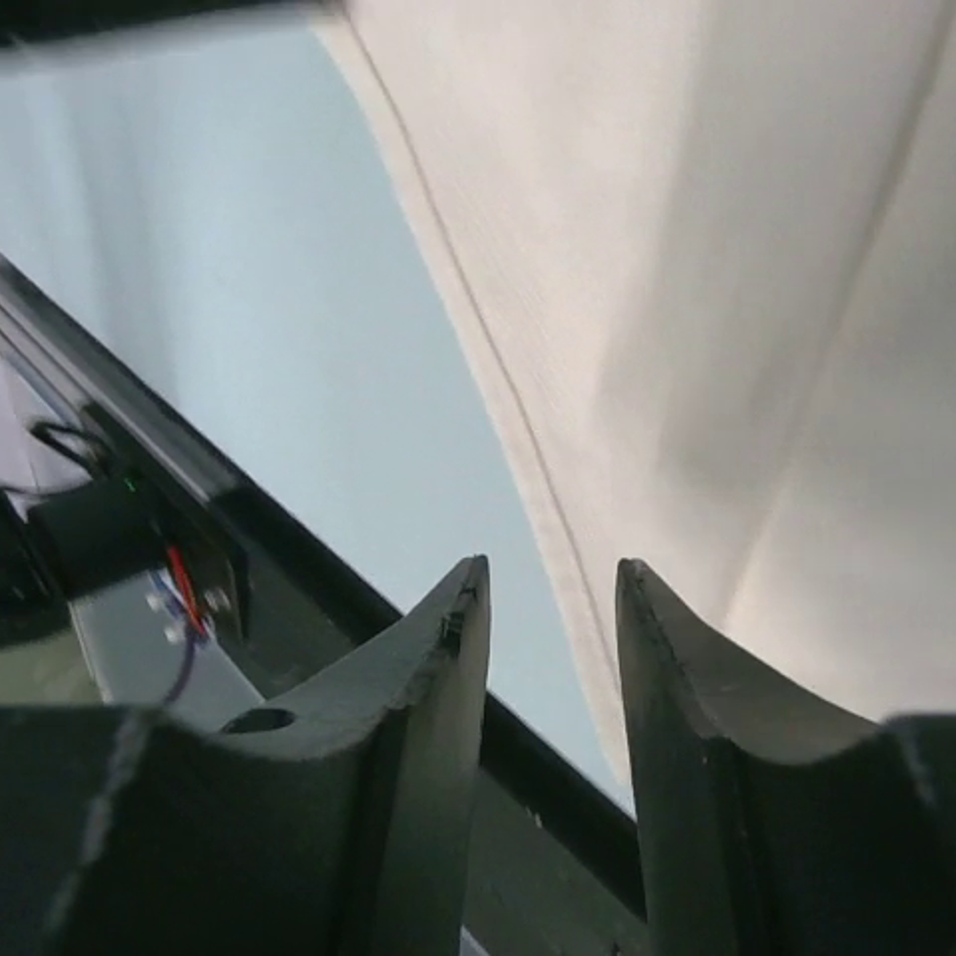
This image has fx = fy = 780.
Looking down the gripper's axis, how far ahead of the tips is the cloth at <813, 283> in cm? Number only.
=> 3.8
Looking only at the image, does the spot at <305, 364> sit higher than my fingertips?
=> yes
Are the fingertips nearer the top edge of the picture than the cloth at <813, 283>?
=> no
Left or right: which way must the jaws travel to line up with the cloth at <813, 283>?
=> right
